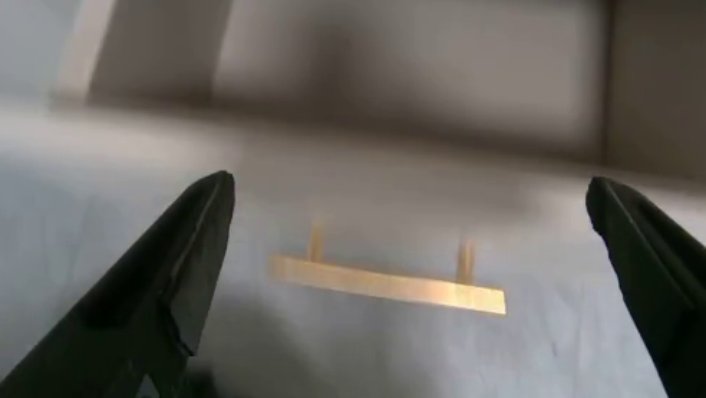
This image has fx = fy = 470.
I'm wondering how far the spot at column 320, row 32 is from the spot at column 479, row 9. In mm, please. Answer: About 122 millimetres.
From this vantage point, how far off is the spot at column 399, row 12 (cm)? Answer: Somewhere near 35.7 centimetres.
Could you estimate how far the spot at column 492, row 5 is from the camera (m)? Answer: The spot at column 492, row 5 sits about 0.351 metres away.
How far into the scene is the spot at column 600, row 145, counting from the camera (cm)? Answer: Roughly 32.6 centimetres.
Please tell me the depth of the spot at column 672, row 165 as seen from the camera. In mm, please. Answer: I'd say 237 millimetres.
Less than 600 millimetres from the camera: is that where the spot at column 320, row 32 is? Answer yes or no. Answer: yes
